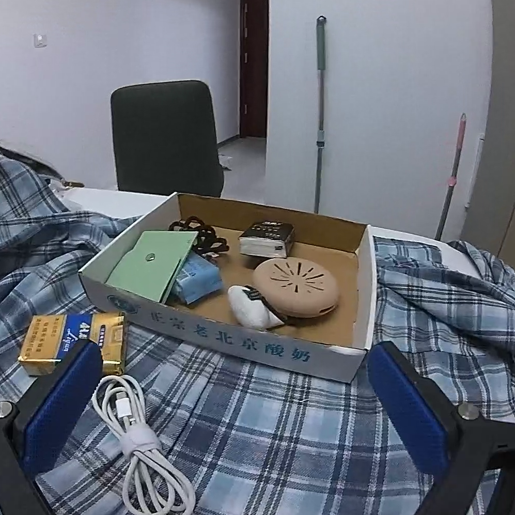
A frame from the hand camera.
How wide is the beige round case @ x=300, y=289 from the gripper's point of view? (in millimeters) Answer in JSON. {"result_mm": 75}
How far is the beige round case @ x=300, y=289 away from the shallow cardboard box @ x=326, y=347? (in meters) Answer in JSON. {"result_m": 0.08}
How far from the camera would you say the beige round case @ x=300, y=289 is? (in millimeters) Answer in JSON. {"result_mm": 273}
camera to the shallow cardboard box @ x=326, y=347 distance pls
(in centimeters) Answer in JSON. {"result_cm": 19}
